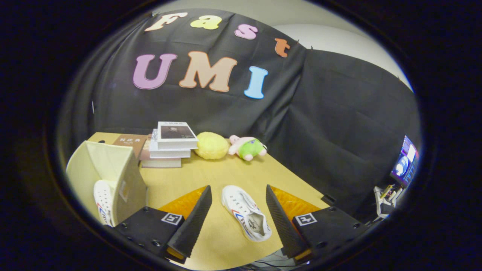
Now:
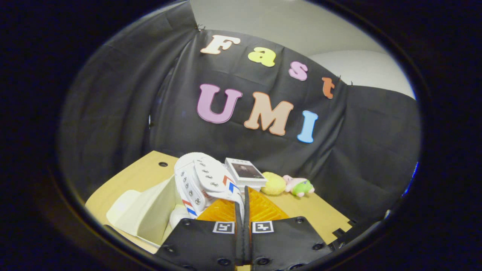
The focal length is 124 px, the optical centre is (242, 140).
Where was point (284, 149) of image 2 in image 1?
[230, 106]
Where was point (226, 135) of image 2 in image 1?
[164, 99]
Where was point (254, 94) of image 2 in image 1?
[190, 53]
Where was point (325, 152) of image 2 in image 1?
[281, 109]
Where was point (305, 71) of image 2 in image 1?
[255, 32]
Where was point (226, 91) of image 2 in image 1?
[161, 56]
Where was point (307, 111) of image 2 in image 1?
[254, 67]
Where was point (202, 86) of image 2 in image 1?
[138, 58]
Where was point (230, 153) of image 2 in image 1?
[169, 117]
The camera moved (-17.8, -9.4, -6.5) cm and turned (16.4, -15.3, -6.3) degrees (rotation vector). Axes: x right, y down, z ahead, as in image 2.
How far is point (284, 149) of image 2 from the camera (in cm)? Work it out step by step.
In image 1: (230, 106)
Lens distortion: too large to triangulate
Depth by eye ~ 94.5 cm
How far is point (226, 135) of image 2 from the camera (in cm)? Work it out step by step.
In image 1: (164, 99)
Lens distortion: too large to triangulate
Depth by eye ~ 86.0 cm
